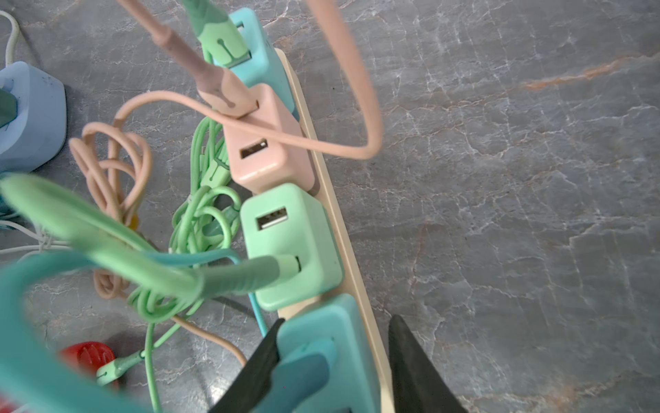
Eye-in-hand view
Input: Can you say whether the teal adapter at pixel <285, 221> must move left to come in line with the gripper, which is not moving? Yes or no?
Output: no
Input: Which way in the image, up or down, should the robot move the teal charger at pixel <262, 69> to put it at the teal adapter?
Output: down
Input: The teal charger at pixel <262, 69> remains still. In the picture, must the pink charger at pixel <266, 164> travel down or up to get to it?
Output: up
